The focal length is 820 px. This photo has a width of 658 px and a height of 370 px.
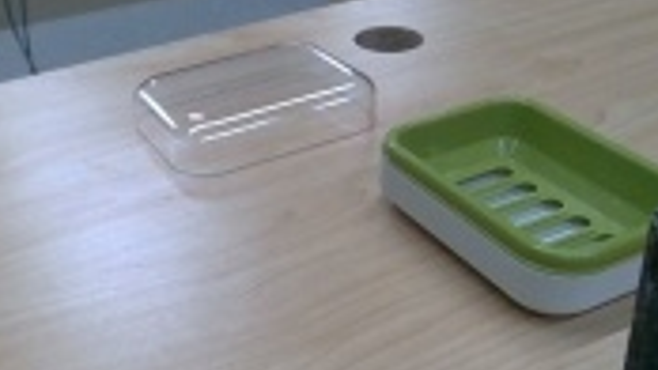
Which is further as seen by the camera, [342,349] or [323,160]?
[323,160]

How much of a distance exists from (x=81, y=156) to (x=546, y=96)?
28.6 centimetres

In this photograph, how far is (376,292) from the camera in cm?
36.2

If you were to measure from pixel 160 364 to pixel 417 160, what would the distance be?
0.485ft

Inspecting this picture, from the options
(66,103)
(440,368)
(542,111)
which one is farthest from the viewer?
(66,103)

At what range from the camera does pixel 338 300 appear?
1.171 ft

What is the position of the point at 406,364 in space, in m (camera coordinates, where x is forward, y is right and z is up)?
(0.325, 0.030, -0.071)

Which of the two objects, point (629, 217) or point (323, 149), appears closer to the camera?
point (629, 217)

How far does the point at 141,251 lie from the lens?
0.385 metres

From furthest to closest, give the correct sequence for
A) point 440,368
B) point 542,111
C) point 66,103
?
point 66,103
point 542,111
point 440,368

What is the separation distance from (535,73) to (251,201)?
0.232m

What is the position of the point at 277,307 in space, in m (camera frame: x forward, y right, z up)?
(0.353, -0.023, -0.053)

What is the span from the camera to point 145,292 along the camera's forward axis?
359 millimetres

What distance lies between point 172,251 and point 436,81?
0.242 meters

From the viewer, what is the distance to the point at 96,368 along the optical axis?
319mm

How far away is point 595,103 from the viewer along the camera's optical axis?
1.712 feet

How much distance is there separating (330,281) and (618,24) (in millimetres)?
367

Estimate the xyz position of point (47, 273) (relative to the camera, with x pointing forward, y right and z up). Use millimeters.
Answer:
(371, -132, -42)

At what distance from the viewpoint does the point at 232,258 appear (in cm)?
38.2

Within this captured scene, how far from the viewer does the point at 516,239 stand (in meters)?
0.336

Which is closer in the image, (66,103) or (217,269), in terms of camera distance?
(217,269)

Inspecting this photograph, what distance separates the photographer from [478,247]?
0.352m

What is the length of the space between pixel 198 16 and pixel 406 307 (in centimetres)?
110.1
